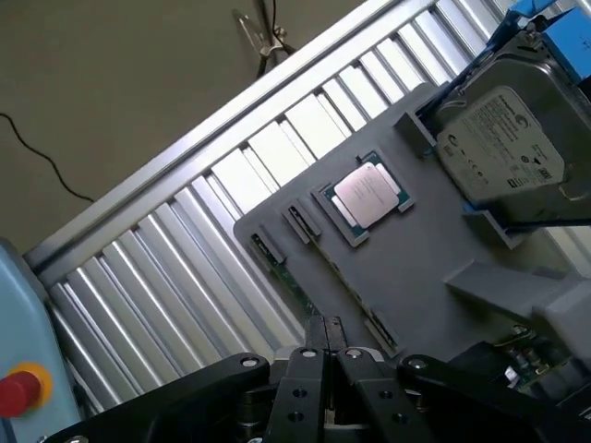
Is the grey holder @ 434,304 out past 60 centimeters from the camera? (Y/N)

N

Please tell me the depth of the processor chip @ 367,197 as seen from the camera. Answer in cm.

28.7 centimeters

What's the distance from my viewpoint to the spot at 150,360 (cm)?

32.1 centimeters

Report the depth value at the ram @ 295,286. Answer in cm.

29.1 centimeters

